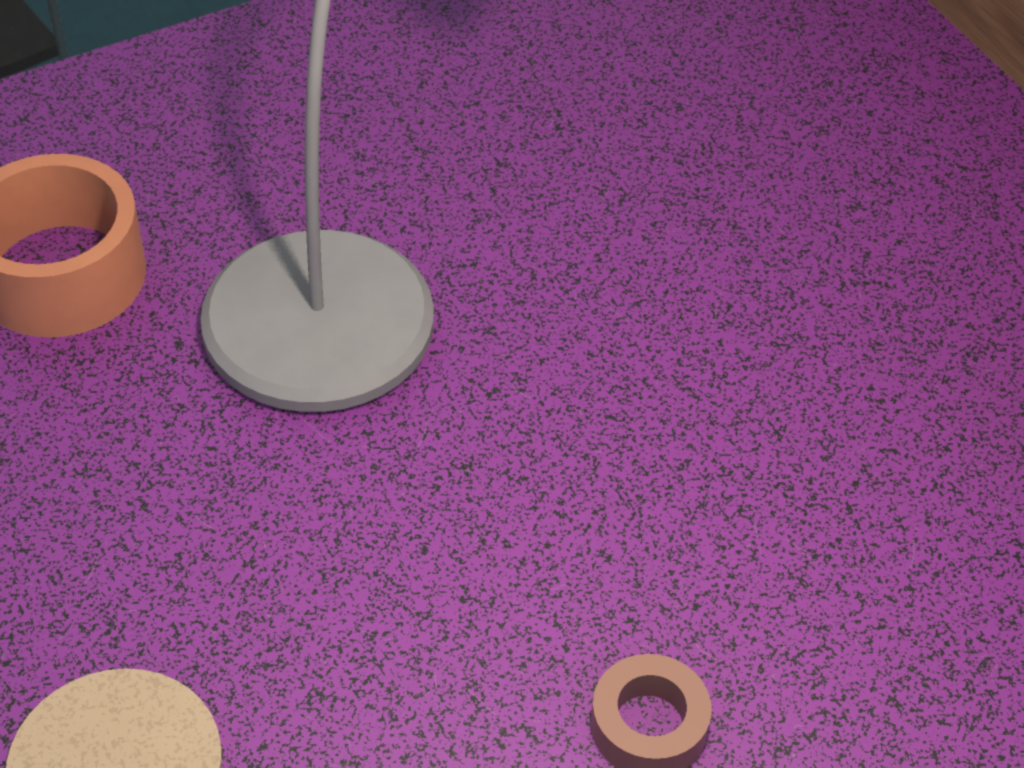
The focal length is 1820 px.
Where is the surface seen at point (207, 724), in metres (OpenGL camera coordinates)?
(-0.141, -0.157, -0.841)

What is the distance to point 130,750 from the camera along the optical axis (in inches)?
32.75

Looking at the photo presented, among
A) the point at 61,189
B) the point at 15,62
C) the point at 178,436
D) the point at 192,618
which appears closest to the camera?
the point at 192,618

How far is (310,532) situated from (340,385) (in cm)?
8.4

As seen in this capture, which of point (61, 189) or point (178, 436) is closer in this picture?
point (178, 436)

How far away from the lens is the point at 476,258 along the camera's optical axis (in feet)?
3.417

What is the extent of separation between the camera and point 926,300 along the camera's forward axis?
1.030 meters

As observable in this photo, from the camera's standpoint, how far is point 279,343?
0.973 metres

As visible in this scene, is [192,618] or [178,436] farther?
[178,436]

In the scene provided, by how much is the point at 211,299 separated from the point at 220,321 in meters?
0.017

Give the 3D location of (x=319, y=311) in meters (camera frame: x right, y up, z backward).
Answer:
(-0.105, 0.039, -0.988)

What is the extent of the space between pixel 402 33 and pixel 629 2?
0.152m

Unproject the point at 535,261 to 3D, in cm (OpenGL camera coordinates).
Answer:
(1.3, 7.0, -104.1)

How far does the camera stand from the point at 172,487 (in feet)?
3.059

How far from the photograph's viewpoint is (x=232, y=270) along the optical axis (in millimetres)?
1006

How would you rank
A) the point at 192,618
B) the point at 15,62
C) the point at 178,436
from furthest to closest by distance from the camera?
the point at 15,62 → the point at 178,436 → the point at 192,618

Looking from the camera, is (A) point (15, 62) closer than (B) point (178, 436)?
No

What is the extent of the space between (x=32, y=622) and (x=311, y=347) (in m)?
0.206

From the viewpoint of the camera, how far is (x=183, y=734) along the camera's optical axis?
0.838 m

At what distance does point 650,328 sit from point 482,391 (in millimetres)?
104

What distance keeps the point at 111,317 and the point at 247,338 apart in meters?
0.085

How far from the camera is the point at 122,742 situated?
2.737ft

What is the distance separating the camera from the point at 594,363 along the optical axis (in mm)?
993
